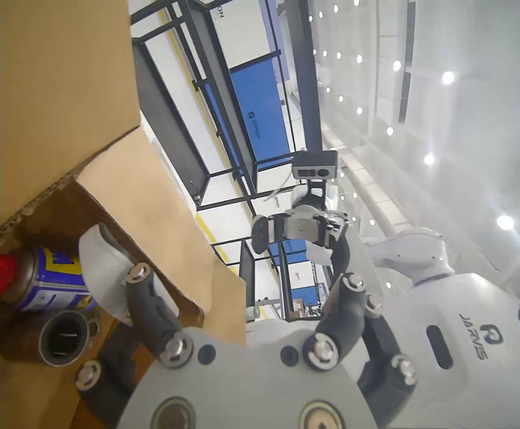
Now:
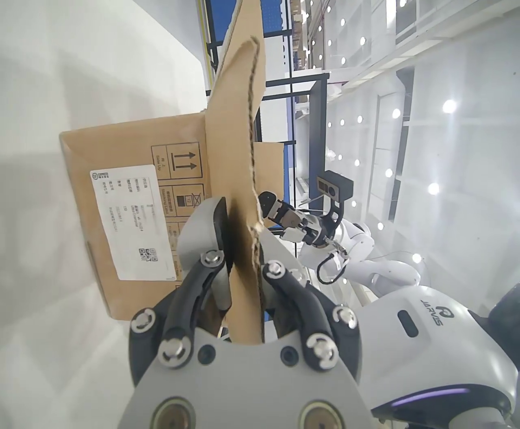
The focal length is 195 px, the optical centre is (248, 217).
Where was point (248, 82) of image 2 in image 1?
moved
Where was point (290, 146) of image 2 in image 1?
[272, 58]
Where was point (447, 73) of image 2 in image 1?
out of view
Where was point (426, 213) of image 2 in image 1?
[441, 110]
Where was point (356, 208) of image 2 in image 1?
[363, 115]
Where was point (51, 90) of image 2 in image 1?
out of view
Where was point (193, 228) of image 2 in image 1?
moved
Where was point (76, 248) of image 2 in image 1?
out of view
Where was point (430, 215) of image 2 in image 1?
[445, 111]
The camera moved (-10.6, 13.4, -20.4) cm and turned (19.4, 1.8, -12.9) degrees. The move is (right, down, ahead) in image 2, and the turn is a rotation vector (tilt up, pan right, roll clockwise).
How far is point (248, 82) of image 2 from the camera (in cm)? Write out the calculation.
Same point in image 1: it moved, so can't triangulate
Depth ≈ 9.1 cm
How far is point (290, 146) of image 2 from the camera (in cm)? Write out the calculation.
Same point in image 1: (272, 58)
Lens distortion: too large to triangulate
Depth ≈ 302.7 cm
